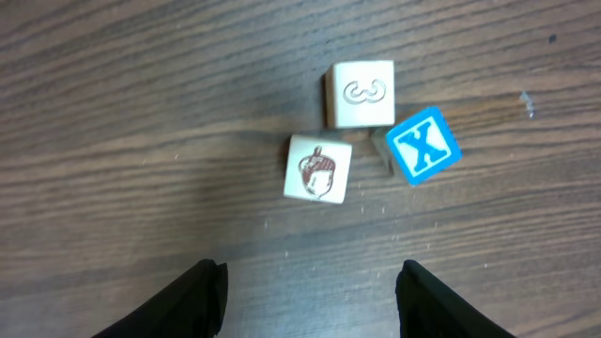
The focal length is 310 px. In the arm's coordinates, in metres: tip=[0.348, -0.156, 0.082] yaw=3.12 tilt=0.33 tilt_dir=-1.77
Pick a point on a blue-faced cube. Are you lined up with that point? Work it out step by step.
Blue-faced cube: pixel (420, 140)
Going straight down, the gripper lands at: (291, 206)
Gap right in the picture ≈ 0.063 m
Gap up in the picture ≈ 0.041 m
Picture right, in the arm's axes = (cos(yaw), sin(yaw)) = (cos(3.12), sin(3.12)) = (-1.000, 0.022)
Picture up, in the arm's axes = (-sin(yaw), cos(yaw)) = (-0.022, -1.000)
Move = gap right × picture right + gap up × picture up = 0.063 × (-1.000, 0.022) + 0.041 × (-0.022, -1.000) = (-0.064, -0.040) m
Goal = tip + move = (0.348, -0.156) + (-0.064, -0.040) = (0.284, -0.196) m
Distance to move = √((-0.064)² + (-0.040)²) = 0.075 m
Lined up (within 0.02 m)? 0.075 ≥ 0.02, so no
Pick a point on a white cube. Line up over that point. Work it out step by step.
White cube: pixel (317, 165)
Going straight down, the gripper lands at: (291, 206)
Gap right in the picture ≈ 0.012 m
Gap up in the picture ≈ 0.028 m
Picture right, in the arm's axes = (cos(yaw), sin(yaw)) = (cos(3.12), sin(3.12)) = (-1.000, 0.022)
Picture up, in the arm's axes = (-sin(yaw), cos(yaw)) = (-0.022, -1.000)
Move = gap right × picture right + gap up × picture up = 0.012 × (-1.000, 0.022) + 0.028 × (-0.022, -1.000) = (-0.013, -0.028) m
Goal = tip + move = (0.348, -0.156) + (-0.013, -0.028) = (0.335, -0.184) m
Distance to move = √((-0.013)² + (-0.028)²) = 0.031 m
Lined up already (within 0.02 m)? 0.031 ≥ 0.02, so no
